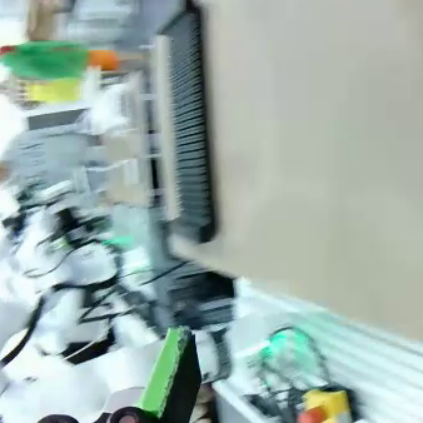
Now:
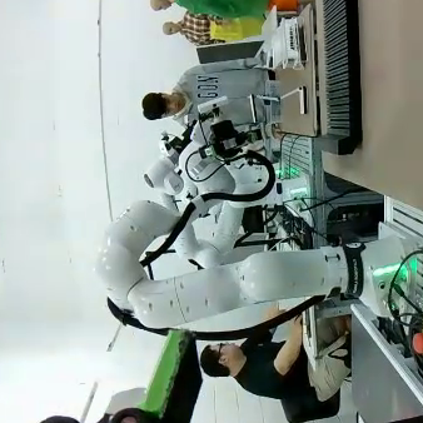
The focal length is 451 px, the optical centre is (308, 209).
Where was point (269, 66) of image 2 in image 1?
[95, 132]
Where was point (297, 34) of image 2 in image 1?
[125, 101]
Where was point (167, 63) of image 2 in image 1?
out of view
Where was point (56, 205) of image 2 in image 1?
out of view
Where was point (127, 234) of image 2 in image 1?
out of view
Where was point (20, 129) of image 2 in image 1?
out of view
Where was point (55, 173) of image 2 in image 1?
out of view
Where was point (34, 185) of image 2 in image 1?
out of view
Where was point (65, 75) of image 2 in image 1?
out of view
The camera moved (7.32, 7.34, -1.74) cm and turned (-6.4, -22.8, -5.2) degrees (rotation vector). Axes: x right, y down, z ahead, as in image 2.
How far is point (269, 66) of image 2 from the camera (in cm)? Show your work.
Match in image 1: (95, 132)
Lens distortion: too large to triangulate
Depth ~ 287.3 cm
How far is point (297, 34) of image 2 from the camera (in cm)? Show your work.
Match in image 1: (125, 101)
Lens distortion: too large to triangulate
Depth ~ 209.0 cm
